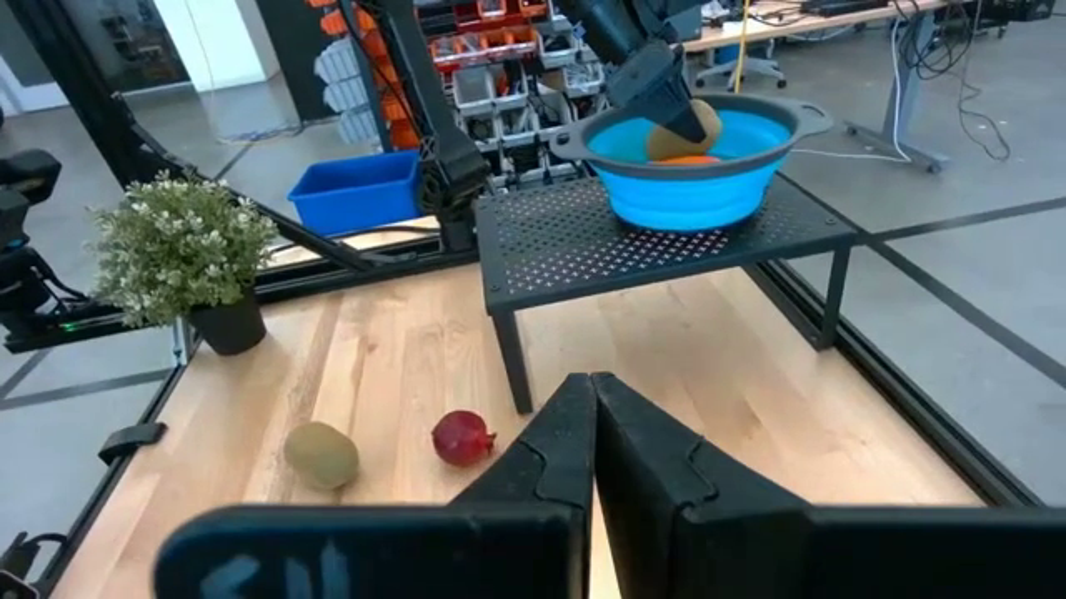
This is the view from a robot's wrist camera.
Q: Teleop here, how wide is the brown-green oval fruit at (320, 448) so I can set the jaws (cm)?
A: 6.8
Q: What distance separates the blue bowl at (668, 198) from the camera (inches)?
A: 17.5
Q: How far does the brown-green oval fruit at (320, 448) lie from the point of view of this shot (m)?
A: 0.462
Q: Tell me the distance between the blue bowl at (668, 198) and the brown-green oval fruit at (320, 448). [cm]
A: 36.4
